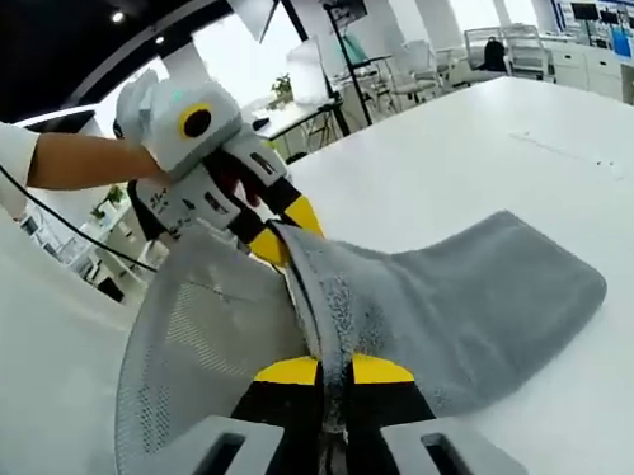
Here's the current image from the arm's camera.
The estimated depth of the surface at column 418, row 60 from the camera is 107in.
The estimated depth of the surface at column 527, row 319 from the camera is 8in.
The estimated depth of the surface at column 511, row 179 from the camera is 14in.
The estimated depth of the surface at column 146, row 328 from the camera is 9in.
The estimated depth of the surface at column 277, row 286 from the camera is 16in.
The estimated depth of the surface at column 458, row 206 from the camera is 15in.
